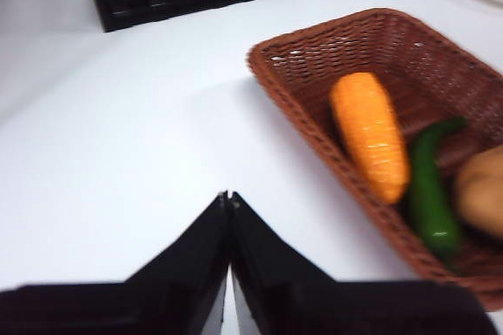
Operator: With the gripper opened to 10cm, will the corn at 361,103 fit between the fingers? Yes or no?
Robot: yes
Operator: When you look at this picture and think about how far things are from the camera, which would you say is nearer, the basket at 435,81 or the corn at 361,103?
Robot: the corn
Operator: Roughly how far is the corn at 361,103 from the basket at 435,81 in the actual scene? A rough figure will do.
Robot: 11cm
